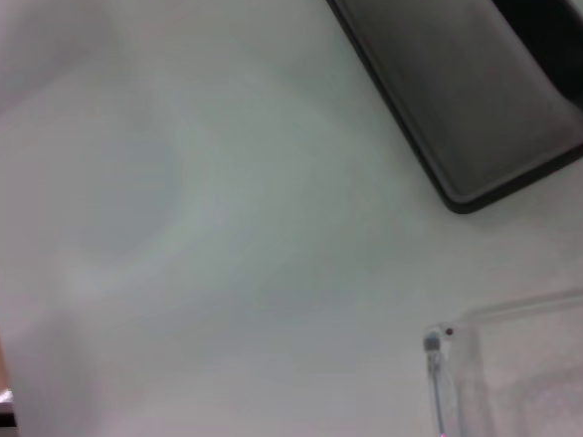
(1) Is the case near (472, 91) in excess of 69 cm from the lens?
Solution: No.
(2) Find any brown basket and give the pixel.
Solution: Can't see any brown basket.
